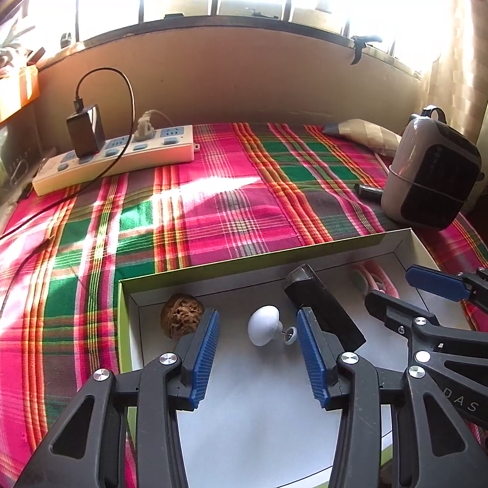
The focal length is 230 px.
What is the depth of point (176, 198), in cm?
22.1
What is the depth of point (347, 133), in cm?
36.5
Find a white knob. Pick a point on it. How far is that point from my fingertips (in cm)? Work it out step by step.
Where the fingertips would meet: pixel (256, 315), depth ≈ 13.1 cm
White knob: pixel (264, 324), depth ≈ 12.9 cm
Ahead = object depth - fingertip depth = 12.9 - 13.1 = -0.2 cm
Right of the fingertips ≈ 0.4 cm
Down from the fingertips ≈ 0.5 cm
Total distance = sqrt(ahead^2 + right^2 + down^2) = sqrt((-0.2)^2 + 0.4^2 + 0.5^2) = 0.7 cm
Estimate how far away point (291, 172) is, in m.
0.278
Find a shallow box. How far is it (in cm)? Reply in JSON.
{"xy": [265, 258], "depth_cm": 14.7}
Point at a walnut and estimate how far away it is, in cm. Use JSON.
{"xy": [181, 316], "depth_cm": 12.5}
